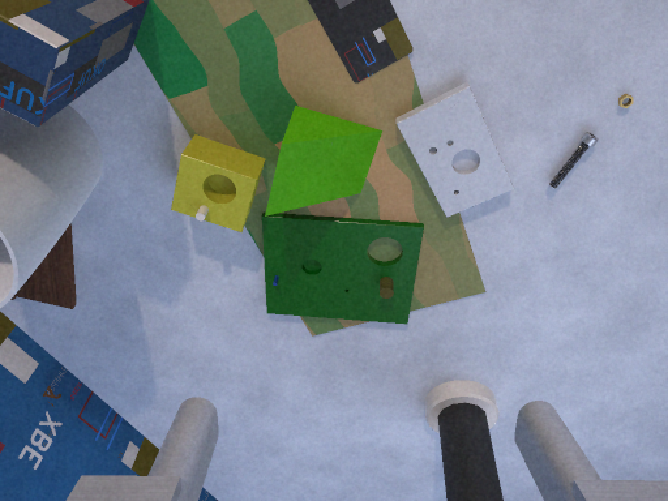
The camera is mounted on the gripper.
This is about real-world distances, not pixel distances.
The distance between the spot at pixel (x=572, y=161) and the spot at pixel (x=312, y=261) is 26.3 cm.
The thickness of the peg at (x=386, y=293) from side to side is 1.5 cm.
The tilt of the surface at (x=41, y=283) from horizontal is 0°.
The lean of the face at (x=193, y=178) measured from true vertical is 90°.
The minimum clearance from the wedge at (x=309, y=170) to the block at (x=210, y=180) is 1.5 cm.
